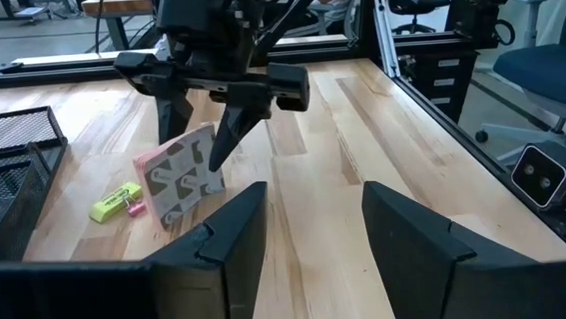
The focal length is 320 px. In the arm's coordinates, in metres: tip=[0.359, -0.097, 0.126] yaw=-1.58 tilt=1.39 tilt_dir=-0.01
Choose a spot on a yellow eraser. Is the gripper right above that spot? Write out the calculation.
Yellow eraser: at (112, 204)
Spot straight below the gripper: below the image
Offset right in the image ≈ -0.186 m
Offset up in the image ≈ 0.152 m
Image right, in the arm's axes = (cos(yaw), sin(yaw)) = (cos(-1.58), sin(-1.58)) = (-0.009, -1.000)
Image up, in the arm's axes = (-sin(yaw), cos(yaw)) = (1.000, -0.009)
Move = offset right · image right + offset up · image up = -0.186 · (-0.009, -1.000) + 0.152 · (1.000, -0.009) = (0.154, 0.185) m
Target = tip + move = (0.359, -0.097) + (0.154, 0.185) = (0.513, 0.088) m
Length of the move = √(0.154² + 0.185²) = 0.241 m
Lined up (within 0.02 m)? 0.241 ≥ 0.02, so no
